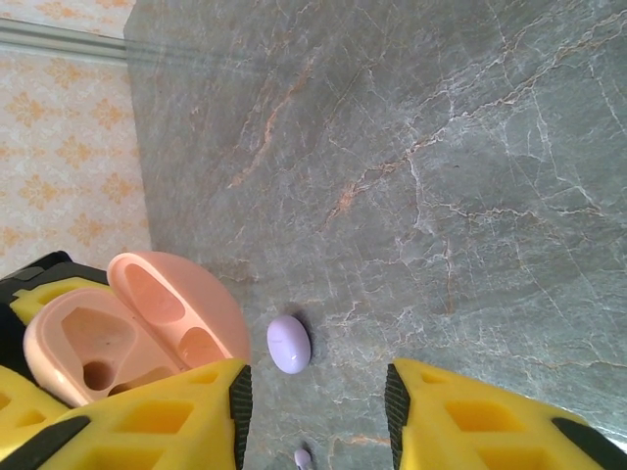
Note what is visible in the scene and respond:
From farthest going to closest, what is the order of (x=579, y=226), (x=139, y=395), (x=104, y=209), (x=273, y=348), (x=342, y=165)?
(x=104, y=209) > (x=273, y=348) > (x=342, y=165) > (x=579, y=226) > (x=139, y=395)

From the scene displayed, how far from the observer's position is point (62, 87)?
0.683 m

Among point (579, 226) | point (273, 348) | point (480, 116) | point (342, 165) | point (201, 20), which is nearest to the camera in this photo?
point (579, 226)

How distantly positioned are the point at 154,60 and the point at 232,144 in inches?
10.83

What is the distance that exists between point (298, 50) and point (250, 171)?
0.124 m

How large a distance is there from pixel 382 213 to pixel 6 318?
189 millimetres

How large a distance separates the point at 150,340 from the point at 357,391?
21.5 cm

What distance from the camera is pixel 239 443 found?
83 mm

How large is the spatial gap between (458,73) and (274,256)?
0.722ft

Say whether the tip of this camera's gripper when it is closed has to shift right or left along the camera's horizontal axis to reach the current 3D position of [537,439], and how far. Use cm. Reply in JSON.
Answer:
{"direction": "right", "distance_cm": 3.3}

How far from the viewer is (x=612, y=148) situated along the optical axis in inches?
5.63

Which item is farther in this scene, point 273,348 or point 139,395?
point 273,348

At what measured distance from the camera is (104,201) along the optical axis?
2.370 ft

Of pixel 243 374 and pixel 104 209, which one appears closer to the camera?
pixel 243 374

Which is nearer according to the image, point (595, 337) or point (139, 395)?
point (139, 395)

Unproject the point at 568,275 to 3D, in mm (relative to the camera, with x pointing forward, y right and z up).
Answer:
(160, 106, -19)

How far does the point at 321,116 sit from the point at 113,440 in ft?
0.812

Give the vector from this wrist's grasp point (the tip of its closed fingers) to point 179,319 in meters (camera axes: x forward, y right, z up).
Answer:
(0.006, -0.036, 0.012)

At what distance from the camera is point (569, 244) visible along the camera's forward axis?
0.158m

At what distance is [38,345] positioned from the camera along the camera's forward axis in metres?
0.084

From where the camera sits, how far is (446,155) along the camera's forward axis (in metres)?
0.199

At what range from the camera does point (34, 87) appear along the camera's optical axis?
25.94 inches

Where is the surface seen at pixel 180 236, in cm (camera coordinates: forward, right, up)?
(55.6, -19.9, -0.7)

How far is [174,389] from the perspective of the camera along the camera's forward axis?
0.073m

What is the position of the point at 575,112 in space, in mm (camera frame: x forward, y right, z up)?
(151, 103, 48)

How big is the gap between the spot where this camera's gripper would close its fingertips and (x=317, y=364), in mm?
236

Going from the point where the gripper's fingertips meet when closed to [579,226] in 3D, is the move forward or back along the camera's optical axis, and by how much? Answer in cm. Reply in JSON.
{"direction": "forward", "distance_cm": 6.1}
